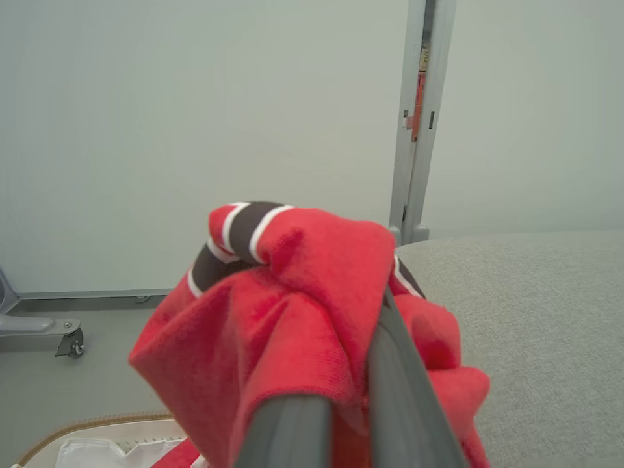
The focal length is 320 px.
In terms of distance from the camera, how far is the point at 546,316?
1.018ft

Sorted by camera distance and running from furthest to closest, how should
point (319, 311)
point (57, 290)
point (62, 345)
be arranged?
point (57, 290), point (62, 345), point (319, 311)

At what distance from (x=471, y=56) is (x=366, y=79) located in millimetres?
209

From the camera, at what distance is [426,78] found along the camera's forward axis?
64.5 cm

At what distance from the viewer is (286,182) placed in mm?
738

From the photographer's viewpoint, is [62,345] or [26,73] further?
[62,345]

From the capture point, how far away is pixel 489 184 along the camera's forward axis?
2.409 feet

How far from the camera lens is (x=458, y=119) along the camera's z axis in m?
0.673

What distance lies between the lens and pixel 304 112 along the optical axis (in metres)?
0.672

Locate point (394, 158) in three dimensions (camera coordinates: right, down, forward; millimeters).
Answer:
(184, -170, 714)

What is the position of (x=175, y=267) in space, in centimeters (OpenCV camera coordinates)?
(-34.2, 8.4, 83.5)

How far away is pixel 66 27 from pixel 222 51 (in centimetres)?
27.1

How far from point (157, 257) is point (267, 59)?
1.721ft

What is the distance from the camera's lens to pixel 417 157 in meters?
0.713

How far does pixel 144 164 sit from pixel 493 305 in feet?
2.342

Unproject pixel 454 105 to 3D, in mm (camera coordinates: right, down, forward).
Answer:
(298, -269, 660)

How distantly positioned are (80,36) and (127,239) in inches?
16.33

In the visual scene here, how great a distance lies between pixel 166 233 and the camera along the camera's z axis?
79.2 cm

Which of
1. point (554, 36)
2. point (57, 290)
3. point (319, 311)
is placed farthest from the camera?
point (57, 290)

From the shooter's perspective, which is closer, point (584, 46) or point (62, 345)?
point (584, 46)

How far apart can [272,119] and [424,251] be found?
414mm

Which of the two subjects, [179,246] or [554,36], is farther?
[179,246]

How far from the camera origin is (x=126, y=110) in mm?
670
